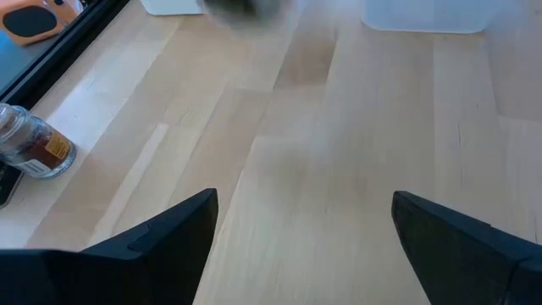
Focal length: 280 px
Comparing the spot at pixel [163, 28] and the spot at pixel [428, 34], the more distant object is the spot at pixel [163, 28].
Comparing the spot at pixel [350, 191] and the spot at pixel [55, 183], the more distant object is the spot at pixel [55, 183].
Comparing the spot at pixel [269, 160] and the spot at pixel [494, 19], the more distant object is the spot at pixel [494, 19].
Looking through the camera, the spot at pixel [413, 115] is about 226 mm away.
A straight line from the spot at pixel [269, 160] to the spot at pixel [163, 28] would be 232 mm long.
